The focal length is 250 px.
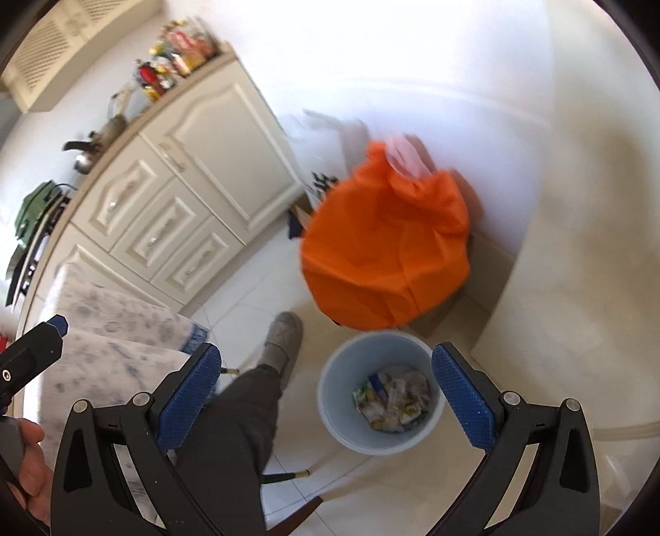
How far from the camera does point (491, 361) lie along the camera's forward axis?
18.45 inches

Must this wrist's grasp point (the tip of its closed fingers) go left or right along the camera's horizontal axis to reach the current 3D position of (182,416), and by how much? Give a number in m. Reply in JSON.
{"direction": "left", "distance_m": 0.049}

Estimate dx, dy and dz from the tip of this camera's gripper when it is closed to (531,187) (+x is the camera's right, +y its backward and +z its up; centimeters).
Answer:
(29.4, -12.8, 15.5)

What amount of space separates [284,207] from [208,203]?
0.341 m

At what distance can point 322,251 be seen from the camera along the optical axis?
494 mm

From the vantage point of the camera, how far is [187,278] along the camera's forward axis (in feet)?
3.240

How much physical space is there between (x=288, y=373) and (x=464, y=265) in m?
0.626

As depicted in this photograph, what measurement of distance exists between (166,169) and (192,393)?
883mm

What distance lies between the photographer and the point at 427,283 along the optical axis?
390 mm

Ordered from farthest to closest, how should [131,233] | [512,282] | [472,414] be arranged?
[131,233] → [512,282] → [472,414]

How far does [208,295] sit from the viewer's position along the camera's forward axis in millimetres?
1106

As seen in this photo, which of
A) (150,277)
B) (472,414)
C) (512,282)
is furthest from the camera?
(150,277)

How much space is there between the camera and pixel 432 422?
1.163 feet

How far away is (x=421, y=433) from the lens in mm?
351

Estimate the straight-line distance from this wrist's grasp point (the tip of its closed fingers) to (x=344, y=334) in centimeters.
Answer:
68.6

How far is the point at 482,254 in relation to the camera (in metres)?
0.480

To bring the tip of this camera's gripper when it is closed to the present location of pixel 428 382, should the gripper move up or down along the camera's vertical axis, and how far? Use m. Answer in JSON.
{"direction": "down", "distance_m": 0.245}

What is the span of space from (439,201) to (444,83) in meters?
0.197

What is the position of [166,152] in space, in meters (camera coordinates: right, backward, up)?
(-0.525, -0.665, 0.394)

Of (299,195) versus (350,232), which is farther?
(299,195)

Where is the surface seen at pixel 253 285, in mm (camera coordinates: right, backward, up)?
(-301, -1058, -61)

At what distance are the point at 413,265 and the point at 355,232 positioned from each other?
126 mm

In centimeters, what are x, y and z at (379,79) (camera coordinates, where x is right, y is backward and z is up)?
(9.6, -34.3, 33.1)

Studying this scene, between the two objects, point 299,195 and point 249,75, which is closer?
point 249,75

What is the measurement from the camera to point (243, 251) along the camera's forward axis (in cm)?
109.6

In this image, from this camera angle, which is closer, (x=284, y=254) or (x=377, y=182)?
(x=377, y=182)

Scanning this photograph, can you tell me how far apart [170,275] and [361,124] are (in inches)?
35.96
